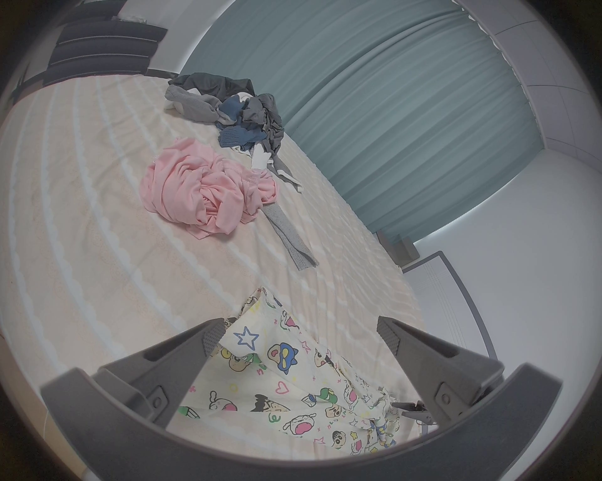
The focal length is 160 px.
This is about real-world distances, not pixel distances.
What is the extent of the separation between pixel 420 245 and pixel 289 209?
166.2 cm

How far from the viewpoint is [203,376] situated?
0.138m

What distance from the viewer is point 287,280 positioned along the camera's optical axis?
34.1 cm

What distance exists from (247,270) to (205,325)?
0.693 feet

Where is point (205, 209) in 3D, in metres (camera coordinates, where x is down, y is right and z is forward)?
(-0.047, -0.141, 0.218)

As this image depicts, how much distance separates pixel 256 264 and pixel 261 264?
0.013 metres

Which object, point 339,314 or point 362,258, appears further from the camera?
point 362,258

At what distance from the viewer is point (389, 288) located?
80.9 centimetres

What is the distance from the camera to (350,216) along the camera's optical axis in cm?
106.2

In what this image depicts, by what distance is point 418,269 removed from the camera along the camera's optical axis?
1290 mm

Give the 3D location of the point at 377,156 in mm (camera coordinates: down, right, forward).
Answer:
(-720, 650, 1209)

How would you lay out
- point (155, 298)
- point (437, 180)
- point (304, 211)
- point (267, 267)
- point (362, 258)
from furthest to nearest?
point (437, 180), point (362, 258), point (304, 211), point (267, 267), point (155, 298)

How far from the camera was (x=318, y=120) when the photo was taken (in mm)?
1177

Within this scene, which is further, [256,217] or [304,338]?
[256,217]

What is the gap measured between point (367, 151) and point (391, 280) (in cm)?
104.8

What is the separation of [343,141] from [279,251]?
1278 millimetres

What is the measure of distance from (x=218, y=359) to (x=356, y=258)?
66.9 cm

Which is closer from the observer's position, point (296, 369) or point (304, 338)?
point (296, 369)

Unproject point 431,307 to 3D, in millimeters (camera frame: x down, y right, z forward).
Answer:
(491, 962, 932)

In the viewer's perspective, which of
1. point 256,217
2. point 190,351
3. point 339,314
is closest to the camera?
point 190,351

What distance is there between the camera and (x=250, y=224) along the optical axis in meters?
0.342

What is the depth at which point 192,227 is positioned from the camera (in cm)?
23.6

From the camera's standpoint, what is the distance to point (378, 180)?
4.313 ft
